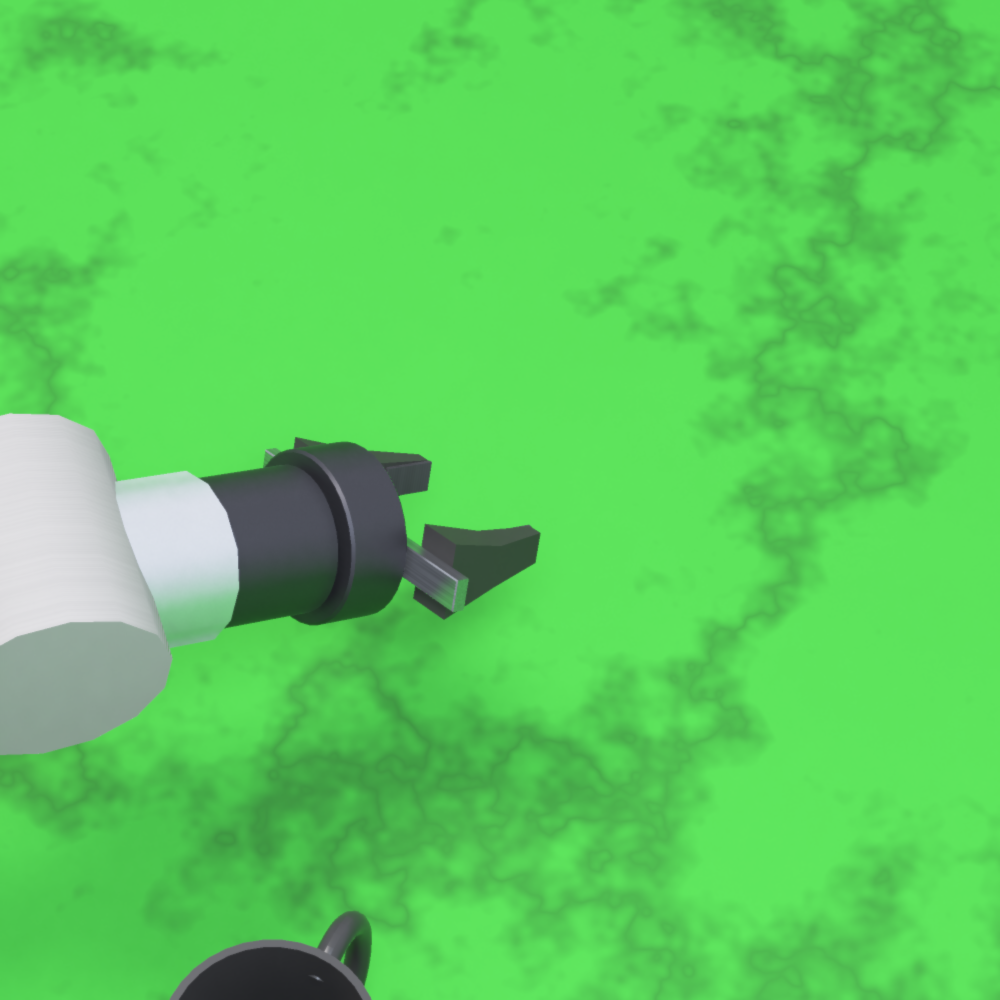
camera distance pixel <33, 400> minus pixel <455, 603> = 0.7 ft
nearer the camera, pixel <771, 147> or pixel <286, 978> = pixel <286, 978>
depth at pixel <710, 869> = 4.3 ft
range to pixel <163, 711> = 4.4 ft
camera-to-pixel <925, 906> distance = 4.3 ft
